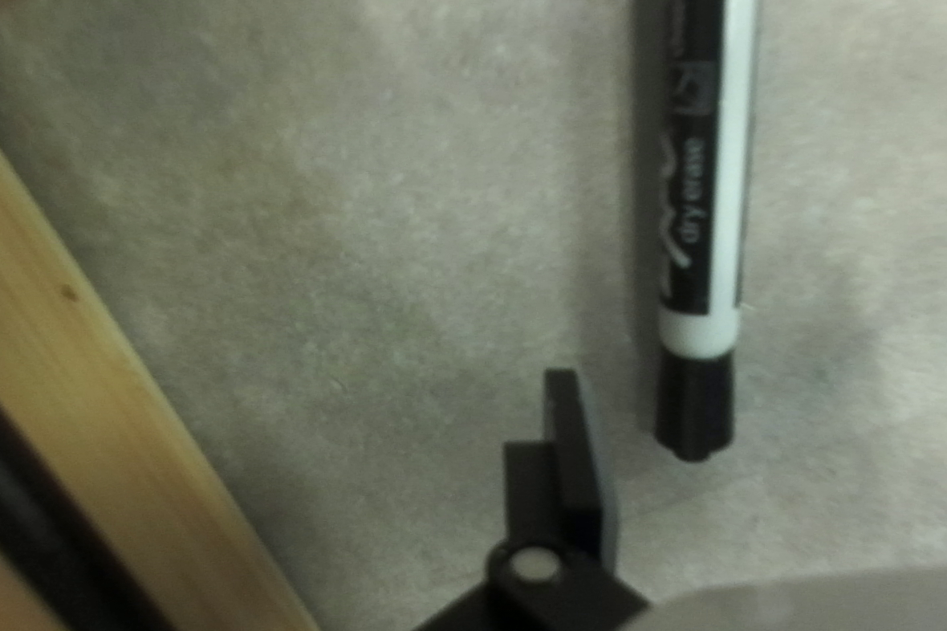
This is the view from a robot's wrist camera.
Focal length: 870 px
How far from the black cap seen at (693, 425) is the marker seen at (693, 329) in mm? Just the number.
24
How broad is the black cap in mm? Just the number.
17
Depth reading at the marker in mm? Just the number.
182
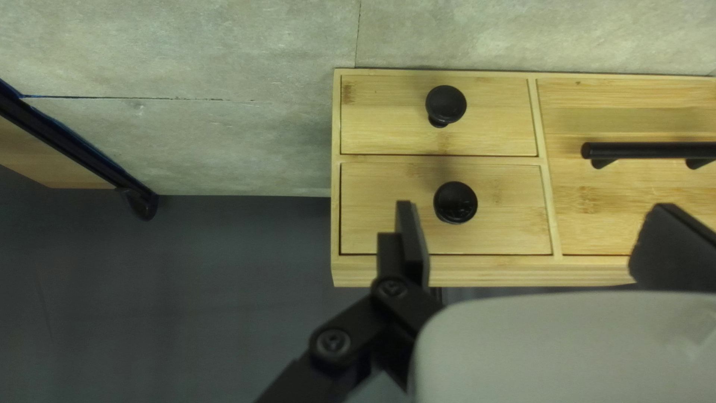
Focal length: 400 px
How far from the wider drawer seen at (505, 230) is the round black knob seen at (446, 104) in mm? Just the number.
102
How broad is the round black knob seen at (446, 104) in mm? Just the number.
30
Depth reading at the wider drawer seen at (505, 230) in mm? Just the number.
290
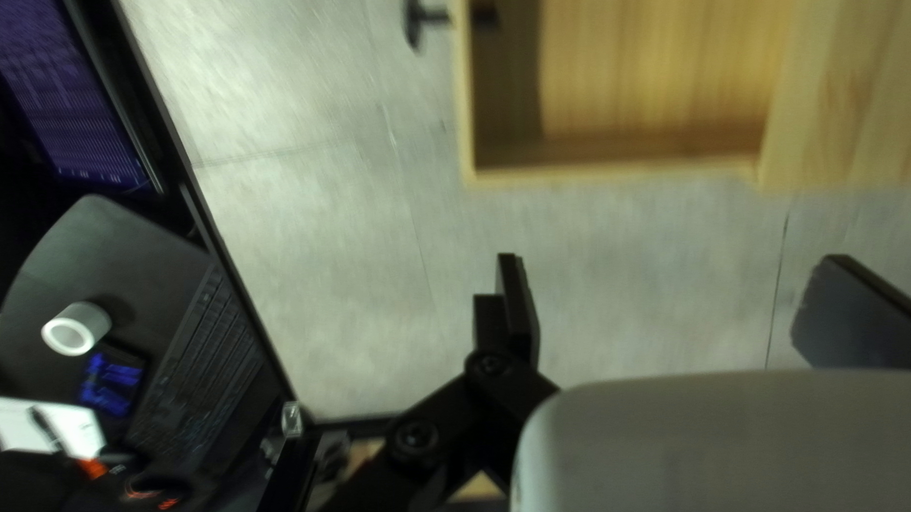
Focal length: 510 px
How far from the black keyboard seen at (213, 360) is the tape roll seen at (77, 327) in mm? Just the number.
179
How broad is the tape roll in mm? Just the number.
85
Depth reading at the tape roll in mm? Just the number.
695
